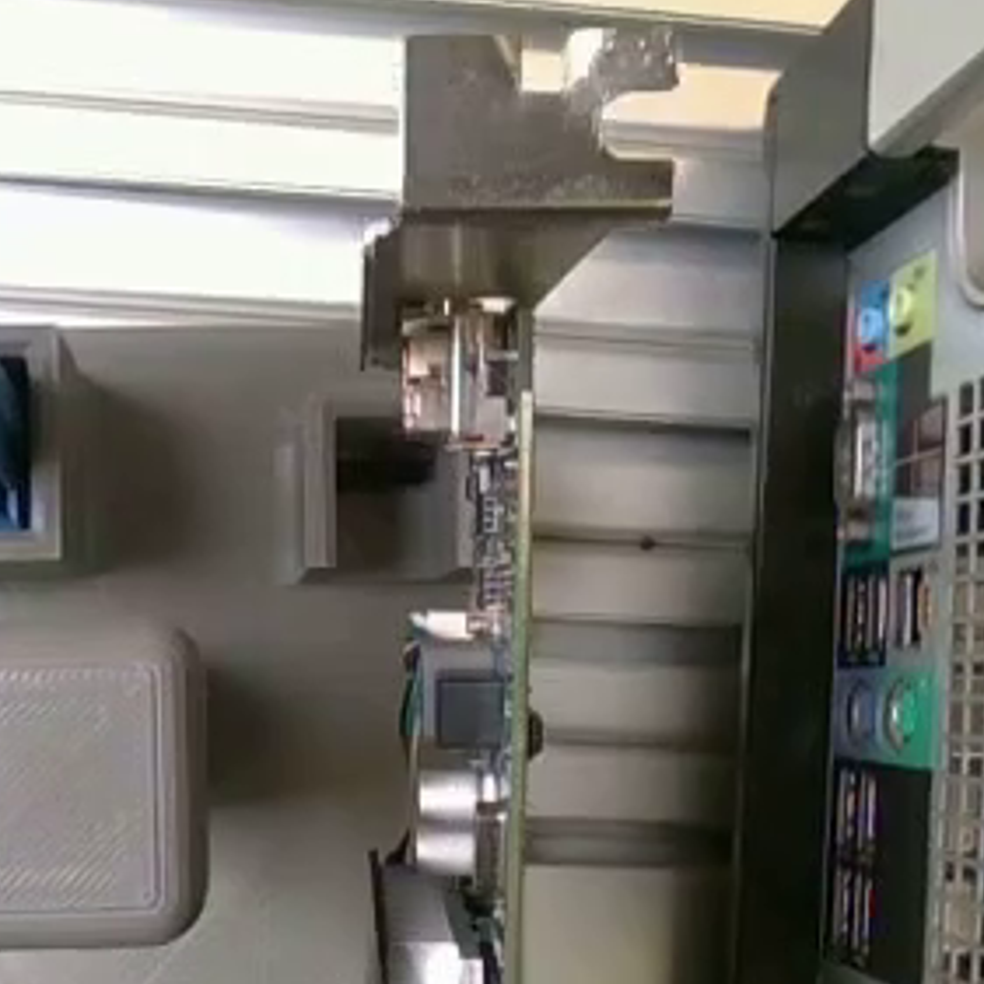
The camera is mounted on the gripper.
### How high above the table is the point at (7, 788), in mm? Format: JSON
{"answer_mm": 142}

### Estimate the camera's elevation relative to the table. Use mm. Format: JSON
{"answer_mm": 263}

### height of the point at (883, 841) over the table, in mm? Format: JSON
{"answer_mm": 33}

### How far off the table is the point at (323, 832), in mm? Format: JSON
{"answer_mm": 0}

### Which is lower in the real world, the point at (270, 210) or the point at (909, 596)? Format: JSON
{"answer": "point at (270, 210)"}

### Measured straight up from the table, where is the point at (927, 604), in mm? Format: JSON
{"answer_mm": 47}

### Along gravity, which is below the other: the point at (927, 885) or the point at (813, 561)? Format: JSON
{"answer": "point at (813, 561)"}

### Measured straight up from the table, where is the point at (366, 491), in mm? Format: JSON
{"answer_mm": 17}

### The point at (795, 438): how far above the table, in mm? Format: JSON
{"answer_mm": 16}

